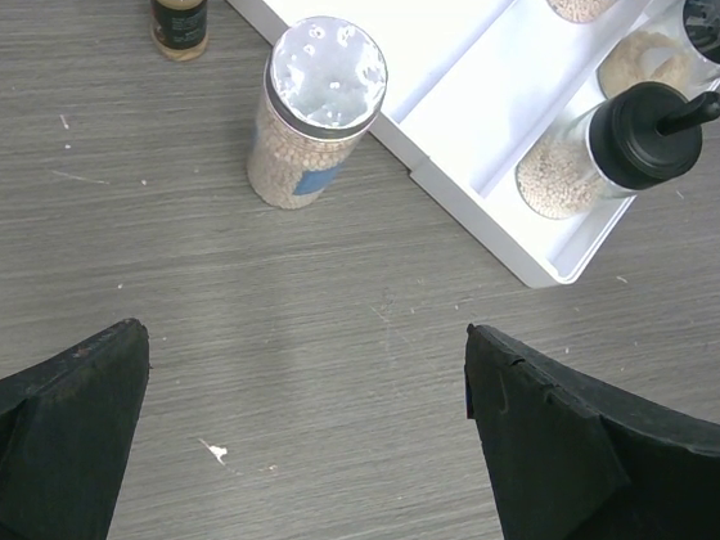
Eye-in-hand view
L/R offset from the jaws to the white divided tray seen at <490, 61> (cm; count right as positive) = 14.3
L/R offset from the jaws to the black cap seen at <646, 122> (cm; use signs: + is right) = 19.7
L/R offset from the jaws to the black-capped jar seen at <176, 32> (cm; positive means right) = -8.7
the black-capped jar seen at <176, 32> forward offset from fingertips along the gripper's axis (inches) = 10.5
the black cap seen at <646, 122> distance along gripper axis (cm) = 19.0
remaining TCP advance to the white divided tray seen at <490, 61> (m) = 0.327
